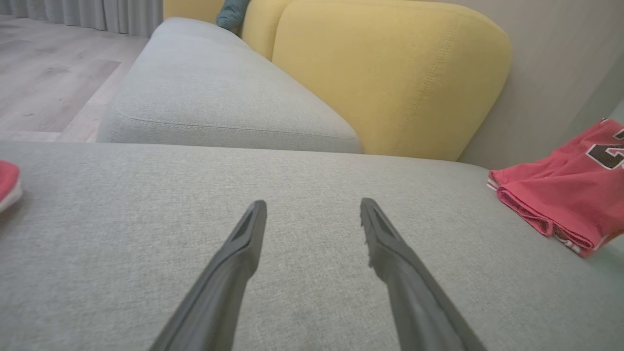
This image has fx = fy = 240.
Which would the camera see as farther away: the surface at (247, 14) or the surface at (172, 220)? Tell me briefly.
=> The surface at (247, 14) is further.
Please tell me the depth of the surface at (568, 71) as seen from the camera. Tell me briefly.
=> Estimated at 52.6 cm.
camera to the surface at (122, 139) distance pls
Tell me briefly.
=> Roughly 38.5 cm from the viewpoint.
Is the camera more than 30 cm away from the surface at (352, 45)? Yes or no?
=> Yes
